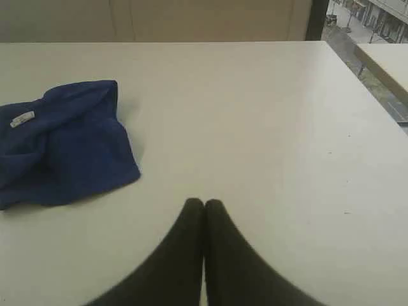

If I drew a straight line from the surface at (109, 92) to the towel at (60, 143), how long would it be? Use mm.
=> Roughly 104 mm
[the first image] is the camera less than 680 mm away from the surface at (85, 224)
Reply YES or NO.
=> YES
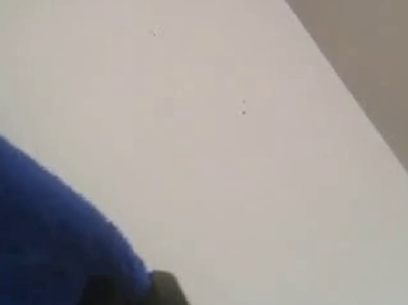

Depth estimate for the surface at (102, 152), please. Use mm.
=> Roughly 257 mm
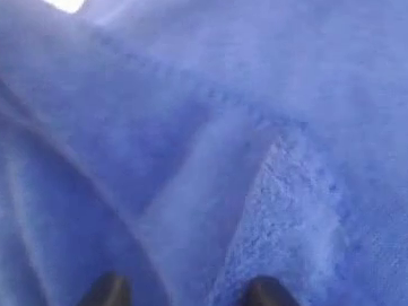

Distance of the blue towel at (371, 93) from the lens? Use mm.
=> Roughly 141 mm
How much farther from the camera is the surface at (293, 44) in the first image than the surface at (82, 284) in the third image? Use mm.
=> 529 mm
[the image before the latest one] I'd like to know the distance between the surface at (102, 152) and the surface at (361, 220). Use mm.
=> Roughly 165 mm
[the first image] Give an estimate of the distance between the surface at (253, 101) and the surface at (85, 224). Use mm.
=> Roughly 299 mm
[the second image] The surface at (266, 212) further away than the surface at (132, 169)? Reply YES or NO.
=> YES
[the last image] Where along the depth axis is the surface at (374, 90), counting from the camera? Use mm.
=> Roughly 141 mm
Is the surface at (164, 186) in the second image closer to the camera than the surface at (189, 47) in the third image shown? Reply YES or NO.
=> NO
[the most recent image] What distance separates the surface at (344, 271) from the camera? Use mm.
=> Roughly 129 mm
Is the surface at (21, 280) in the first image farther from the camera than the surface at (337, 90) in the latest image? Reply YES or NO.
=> YES
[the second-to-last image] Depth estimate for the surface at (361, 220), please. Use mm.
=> Roughly 357 mm
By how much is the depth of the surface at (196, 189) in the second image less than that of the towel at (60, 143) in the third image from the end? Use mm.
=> 71 mm
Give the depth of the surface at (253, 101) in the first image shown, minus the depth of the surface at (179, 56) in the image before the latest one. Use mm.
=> 175 mm
